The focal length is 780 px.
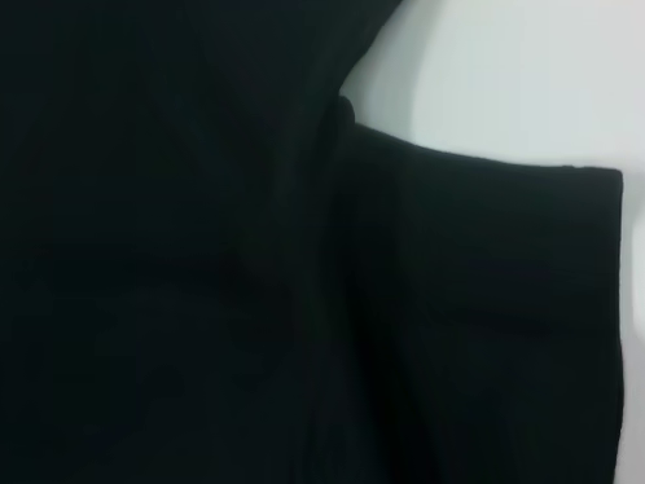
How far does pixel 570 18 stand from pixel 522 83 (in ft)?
0.085

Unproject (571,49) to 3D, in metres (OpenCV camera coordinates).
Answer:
(0.078, -0.061, 0.250)

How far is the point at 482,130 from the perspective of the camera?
0.253 m

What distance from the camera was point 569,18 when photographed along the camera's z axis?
0.833 feet

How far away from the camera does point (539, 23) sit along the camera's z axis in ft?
0.843

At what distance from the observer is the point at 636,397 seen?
0.712 feet

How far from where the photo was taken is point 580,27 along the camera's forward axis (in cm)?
25.2

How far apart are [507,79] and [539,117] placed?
17 mm

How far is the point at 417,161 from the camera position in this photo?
0.853 feet

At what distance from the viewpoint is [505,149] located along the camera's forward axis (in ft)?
0.816

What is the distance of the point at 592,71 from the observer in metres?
0.246

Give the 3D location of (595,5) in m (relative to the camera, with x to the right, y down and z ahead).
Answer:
(0.086, -0.075, 0.253)

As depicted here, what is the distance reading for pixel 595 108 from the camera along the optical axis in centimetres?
24.3

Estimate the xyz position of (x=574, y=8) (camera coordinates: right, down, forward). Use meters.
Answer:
(0.081, -0.075, 0.255)
